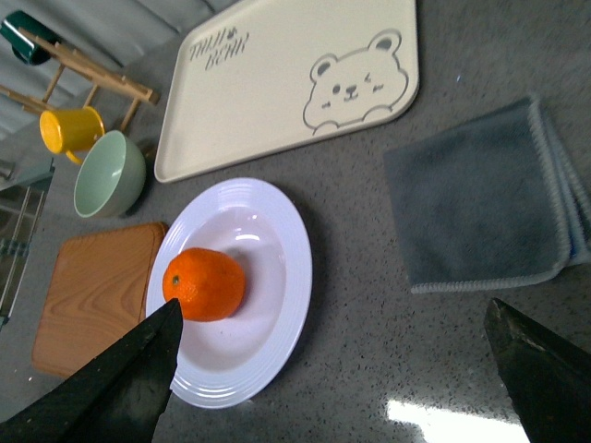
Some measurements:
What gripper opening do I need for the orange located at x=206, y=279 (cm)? 7.7 centimetres wide.
